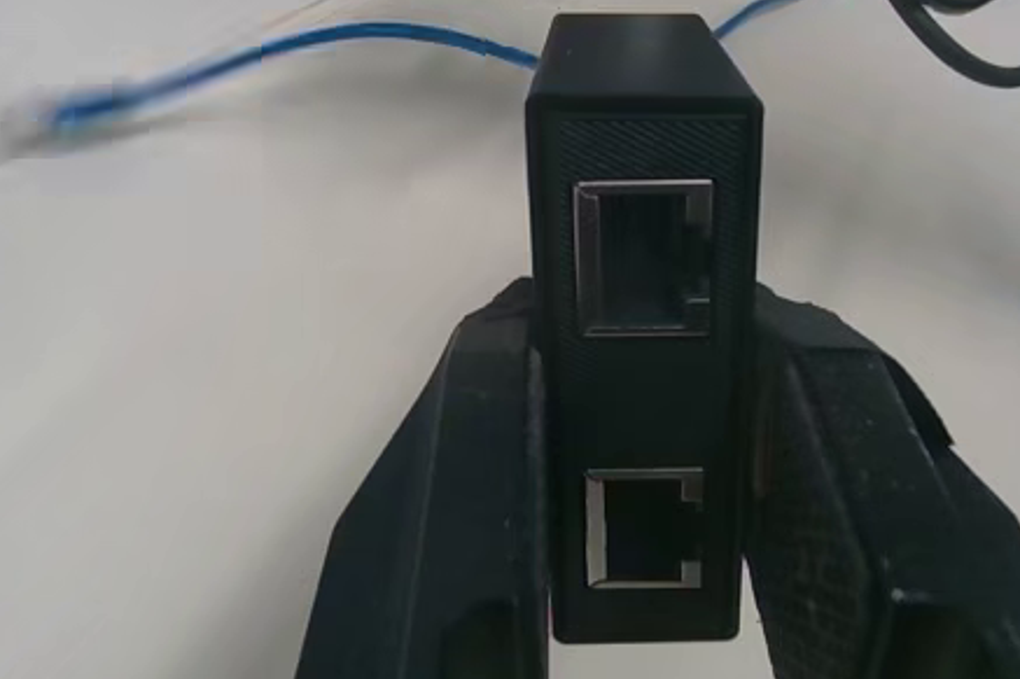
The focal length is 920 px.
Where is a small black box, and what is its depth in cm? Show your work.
Pixel: (645, 122)
Endpoints: (538, 327), (750, 327)
Apparent size = 750 - 538 = 212 px
Actual size ≈ 1.8 cm
Depth = focal length * actual size / apparent size = 920 * 1.8 / 212 = 7.8 cm
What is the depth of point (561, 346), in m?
0.079
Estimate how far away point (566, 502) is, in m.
0.083
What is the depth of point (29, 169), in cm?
27.1
